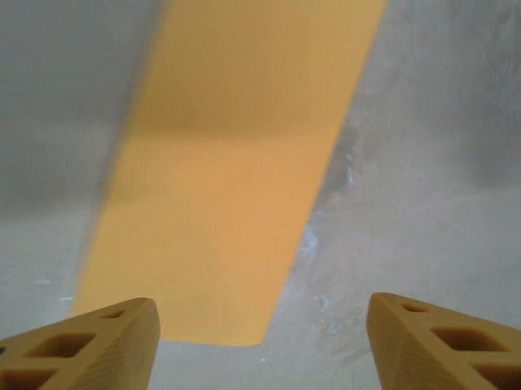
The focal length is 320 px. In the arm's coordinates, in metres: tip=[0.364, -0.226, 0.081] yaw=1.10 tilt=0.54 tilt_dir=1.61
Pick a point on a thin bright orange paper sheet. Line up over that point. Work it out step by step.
Thin bright orange paper sheet: pixel (248, 85)
Where the gripper would land: (197, 241)
Error right in the picture ≈ 0.026 m
Error up in the picture ≈ 0.070 m
Picture right, in the arm's axes = (cos(yaw), sin(yaw)) = (cos(1.10), sin(1.10)) = (0.454, 0.891)
Picture up, in the arm's axes = (-sin(yaw), cos(yaw)) = (-0.891, 0.454)
Move = error right × picture right + error up × picture up = 0.026 × (0.454, 0.891) + 0.070 × (-0.891, 0.454) = (-0.051, 0.055) m
Target = tip + move = (0.364, -0.226) + (-0.051, 0.055) = (0.313, -0.171) m
Length of the move = √((-0.051)² + 0.055²) = 0.075 m
Lined up before moving (within 0.02 m)? 0.075 ≥ 0.02, so no
